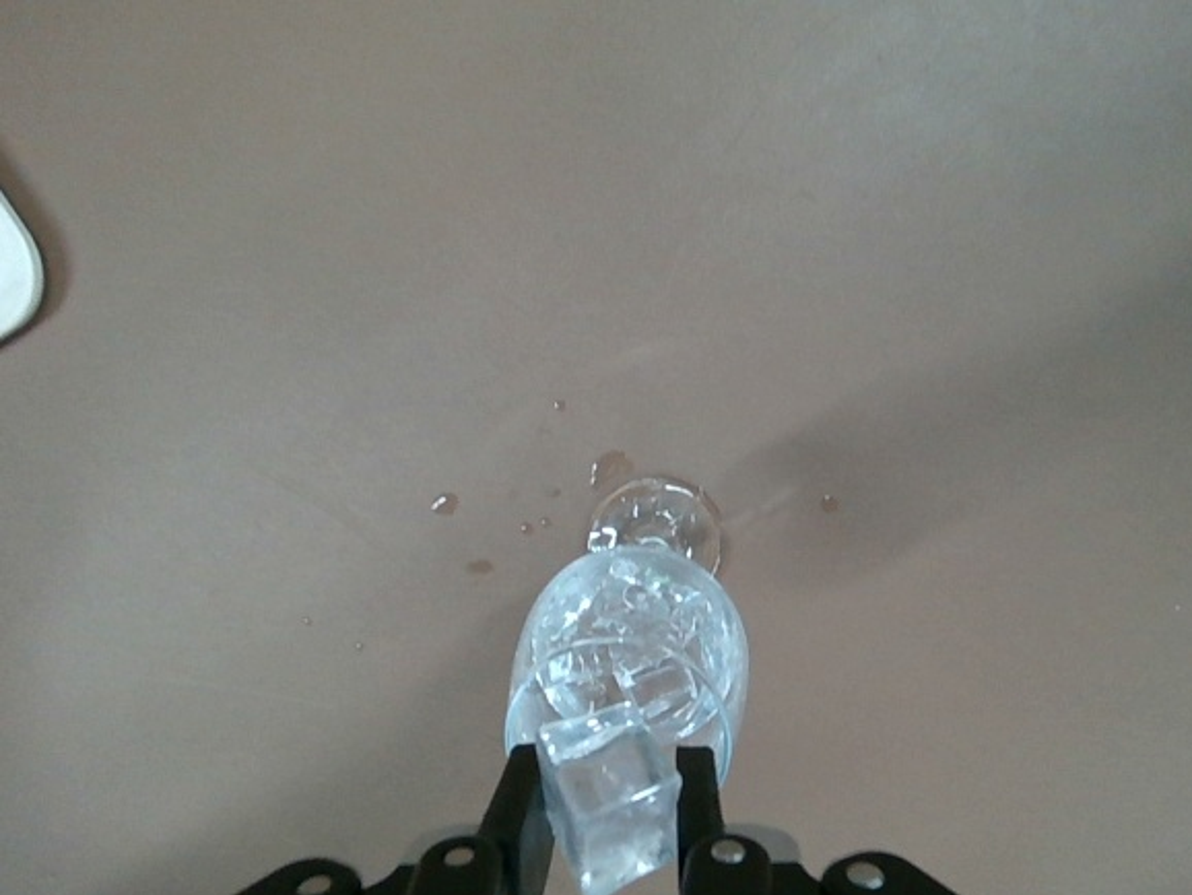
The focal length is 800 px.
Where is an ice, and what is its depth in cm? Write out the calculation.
Location: (611, 782)
Endpoints: (591, 715), (637, 878)
Span in pixels = √((637 − 591)² + (878 − 715)²) = 169 px
True span ≈ 3.0 cm
Depth = focal length × true span / span in pixels = 800 × 3.0 / 169 = 14.2 cm
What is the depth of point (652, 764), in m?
0.150
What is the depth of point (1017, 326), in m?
0.378
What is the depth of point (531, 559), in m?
0.416
